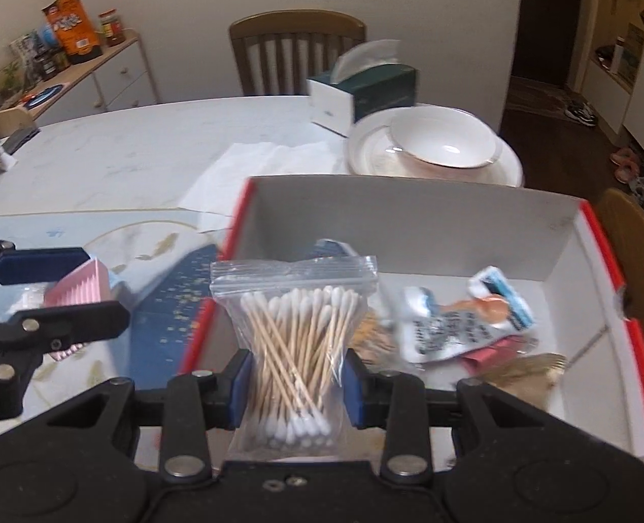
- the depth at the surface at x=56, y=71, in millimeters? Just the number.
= 909
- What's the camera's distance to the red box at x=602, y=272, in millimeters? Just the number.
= 222
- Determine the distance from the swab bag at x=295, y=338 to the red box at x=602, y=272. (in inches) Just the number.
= 9.1
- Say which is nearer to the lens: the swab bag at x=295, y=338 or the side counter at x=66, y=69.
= swab bag
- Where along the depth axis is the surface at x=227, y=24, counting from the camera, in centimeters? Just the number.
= 105.0
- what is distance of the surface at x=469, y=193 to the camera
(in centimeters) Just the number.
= 27.2
